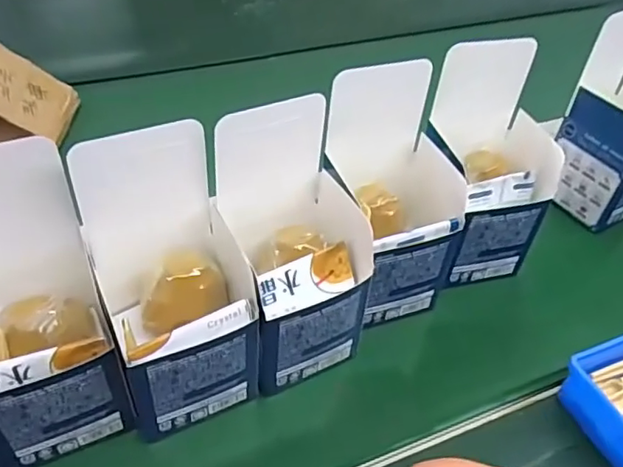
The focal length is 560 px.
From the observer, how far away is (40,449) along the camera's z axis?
0.344m

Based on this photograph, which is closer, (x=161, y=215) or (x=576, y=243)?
(x=161, y=215)

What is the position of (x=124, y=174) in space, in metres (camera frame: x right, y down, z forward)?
(-0.111, -0.035, 0.332)

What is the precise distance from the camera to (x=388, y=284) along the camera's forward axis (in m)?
0.425

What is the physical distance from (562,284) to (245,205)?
1.421 feet

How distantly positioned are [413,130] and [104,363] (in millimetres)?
282

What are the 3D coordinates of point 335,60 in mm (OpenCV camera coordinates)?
(31, -229, 745)

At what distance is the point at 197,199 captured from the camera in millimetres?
363

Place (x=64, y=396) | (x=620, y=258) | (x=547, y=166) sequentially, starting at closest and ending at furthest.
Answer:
(x=64, y=396) < (x=547, y=166) < (x=620, y=258)

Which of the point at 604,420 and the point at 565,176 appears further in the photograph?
the point at 565,176

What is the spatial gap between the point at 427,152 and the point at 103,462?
322 millimetres

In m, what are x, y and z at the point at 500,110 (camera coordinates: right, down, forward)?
(0.160, -0.104, 0.484)

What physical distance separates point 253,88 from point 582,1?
0.641m

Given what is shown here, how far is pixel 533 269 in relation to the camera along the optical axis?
66.0 cm

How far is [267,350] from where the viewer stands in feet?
1.202

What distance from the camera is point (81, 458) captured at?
36.6 centimetres

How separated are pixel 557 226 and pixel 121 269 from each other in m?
0.495

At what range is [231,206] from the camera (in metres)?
0.374

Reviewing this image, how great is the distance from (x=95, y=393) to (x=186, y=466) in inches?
4.69

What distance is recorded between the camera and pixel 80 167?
314 millimetres

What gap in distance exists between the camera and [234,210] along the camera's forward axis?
14.82 inches

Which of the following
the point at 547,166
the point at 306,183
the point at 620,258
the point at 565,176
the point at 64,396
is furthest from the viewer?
the point at 620,258

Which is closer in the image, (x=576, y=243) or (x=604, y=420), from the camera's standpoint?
(x=604, y=420)
